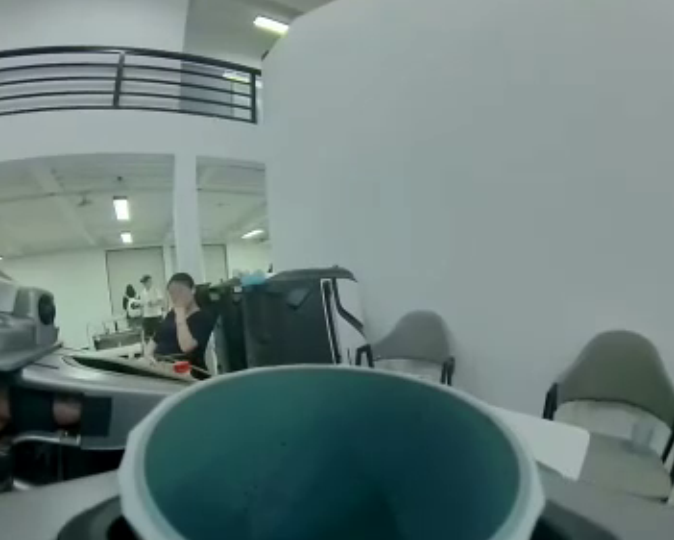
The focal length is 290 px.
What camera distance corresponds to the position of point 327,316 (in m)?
1.55

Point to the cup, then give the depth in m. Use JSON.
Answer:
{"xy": [331, 494], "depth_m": 0.073}

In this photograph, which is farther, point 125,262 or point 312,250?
point 125,262

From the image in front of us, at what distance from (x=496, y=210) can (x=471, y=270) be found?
299 mm

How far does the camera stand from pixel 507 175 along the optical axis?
1.20m

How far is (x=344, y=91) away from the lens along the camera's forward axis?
79.96 inches

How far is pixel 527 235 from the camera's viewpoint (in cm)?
113.9

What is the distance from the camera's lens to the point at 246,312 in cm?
165.0

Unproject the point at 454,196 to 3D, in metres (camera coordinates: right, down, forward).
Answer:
(0.579, -0.374, 1.415)

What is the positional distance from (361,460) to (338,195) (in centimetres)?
214.2

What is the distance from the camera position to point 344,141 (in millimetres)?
2054

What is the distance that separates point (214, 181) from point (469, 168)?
322.8cm

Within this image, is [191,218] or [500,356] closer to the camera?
[500,356]

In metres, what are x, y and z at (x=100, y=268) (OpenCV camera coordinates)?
(-4.481, -0.213, 4.641)

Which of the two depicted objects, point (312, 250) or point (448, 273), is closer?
point (448, 273)

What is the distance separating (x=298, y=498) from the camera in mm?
72

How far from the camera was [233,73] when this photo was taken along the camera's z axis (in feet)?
10.48

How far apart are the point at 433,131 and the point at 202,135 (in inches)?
92.22
